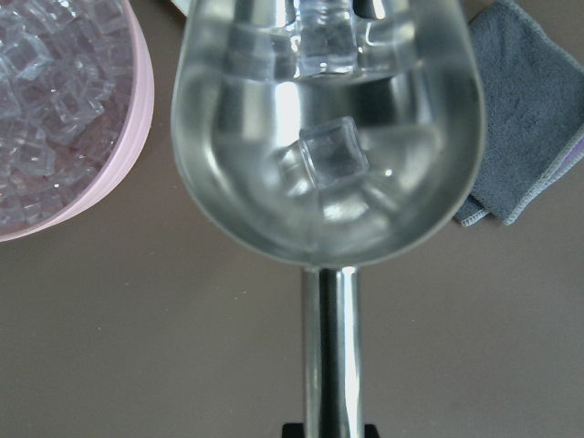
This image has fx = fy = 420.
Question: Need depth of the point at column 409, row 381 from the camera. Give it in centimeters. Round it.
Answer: It's about 32 centimeters away.

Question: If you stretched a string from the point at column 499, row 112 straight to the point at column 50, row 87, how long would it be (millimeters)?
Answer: roughly 321 millimeters

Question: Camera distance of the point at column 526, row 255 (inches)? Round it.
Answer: I'd say 12 inches.

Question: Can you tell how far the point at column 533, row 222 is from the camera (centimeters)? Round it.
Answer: Roughly 31 centimeters.

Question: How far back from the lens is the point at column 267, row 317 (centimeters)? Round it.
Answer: It's about 33 centimeters away.

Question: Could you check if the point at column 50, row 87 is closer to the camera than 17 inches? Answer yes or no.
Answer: yes

